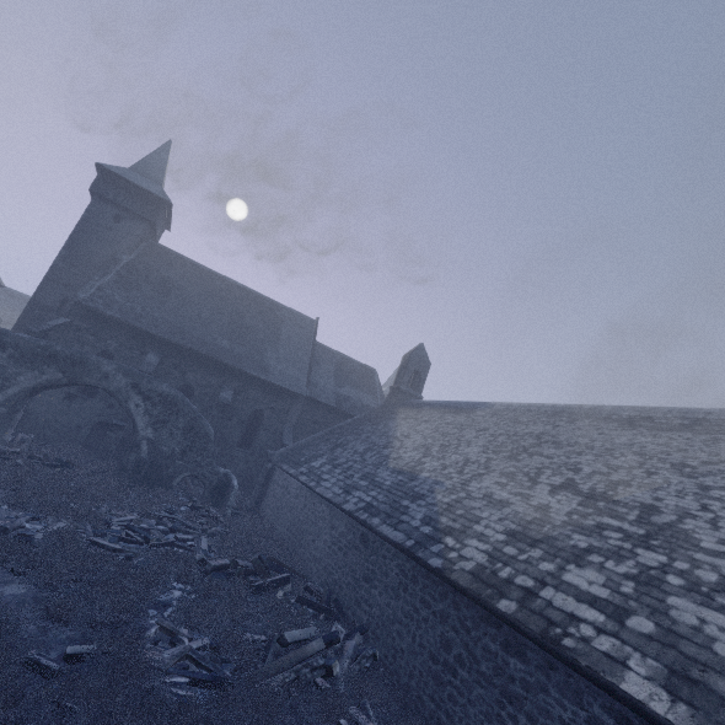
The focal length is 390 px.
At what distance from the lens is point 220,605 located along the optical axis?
29.1ft

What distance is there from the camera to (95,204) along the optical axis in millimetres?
23627

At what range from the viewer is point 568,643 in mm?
5733

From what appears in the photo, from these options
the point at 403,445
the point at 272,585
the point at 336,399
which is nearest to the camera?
the point at 272,585

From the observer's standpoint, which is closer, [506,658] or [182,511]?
[506,658]

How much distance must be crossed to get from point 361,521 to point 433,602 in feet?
12.2

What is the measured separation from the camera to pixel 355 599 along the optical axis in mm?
10703

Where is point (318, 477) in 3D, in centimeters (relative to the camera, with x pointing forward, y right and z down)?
(1680, -185, 494)

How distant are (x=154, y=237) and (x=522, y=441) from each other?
26.4m

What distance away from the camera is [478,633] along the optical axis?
281 inches

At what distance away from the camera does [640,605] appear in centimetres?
593

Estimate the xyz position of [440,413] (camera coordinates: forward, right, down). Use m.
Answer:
(19.99, 3.99, 2.63)

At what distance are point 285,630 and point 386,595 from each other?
2.50 meters

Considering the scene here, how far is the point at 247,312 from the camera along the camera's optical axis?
27133 millimetres

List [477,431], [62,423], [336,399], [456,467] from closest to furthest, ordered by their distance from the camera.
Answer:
[456,467] < [477,431] < [62,423] < [336,399]

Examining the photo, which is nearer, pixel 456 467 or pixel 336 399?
pixel 456 467

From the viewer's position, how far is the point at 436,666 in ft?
24.9

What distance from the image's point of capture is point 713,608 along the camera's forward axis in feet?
18.1

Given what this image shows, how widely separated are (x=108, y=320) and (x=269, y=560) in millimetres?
16430

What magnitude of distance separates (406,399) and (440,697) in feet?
60.3

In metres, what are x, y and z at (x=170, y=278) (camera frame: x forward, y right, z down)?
(25.13, -12.17, -5.30)

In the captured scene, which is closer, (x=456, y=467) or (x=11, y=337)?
(x=456, y=467)

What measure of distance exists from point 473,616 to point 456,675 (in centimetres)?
105
